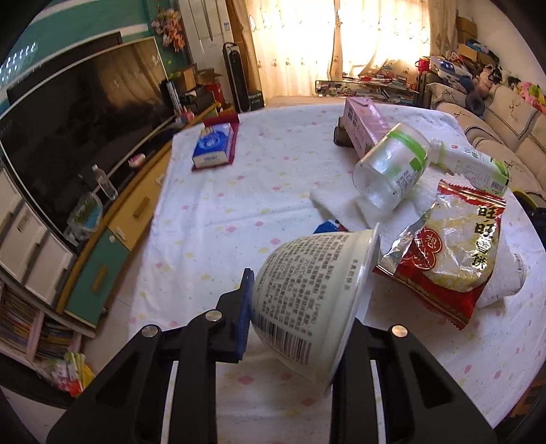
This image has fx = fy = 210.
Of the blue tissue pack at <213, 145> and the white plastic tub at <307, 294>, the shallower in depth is the white plastic tub.
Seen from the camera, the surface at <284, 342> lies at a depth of 73 mm.
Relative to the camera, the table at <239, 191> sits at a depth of 242 mm.
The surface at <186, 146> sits 341 mm from the camera.
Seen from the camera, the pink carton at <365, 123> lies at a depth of 211 mm.
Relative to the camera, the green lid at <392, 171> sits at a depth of 132 mm.
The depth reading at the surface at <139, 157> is 1099 mm.
